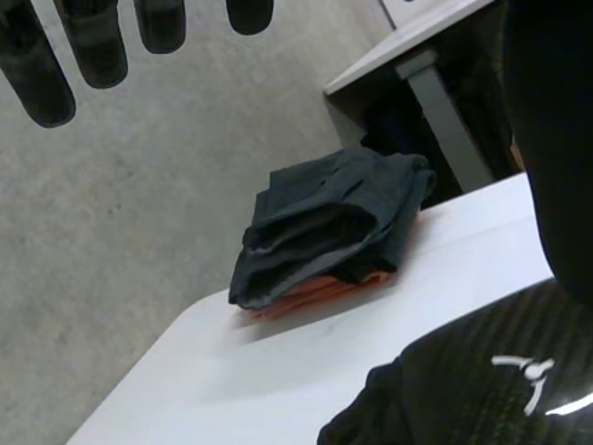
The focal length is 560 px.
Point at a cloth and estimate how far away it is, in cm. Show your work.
Pixel: (340, 206)
Opposite edges: (244, 244), (424, 196)
Apparent size = sqrt((424 - 244)^2 + (244 - 196)^2) = 186 px
Physical size: about 20.6 cm
Depth = focal length * physical size / apparent size = 560 * 20.6 / 186 = 62.0 cm
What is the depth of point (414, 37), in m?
1.578
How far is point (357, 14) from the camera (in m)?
2.263
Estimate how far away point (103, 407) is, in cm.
77.1
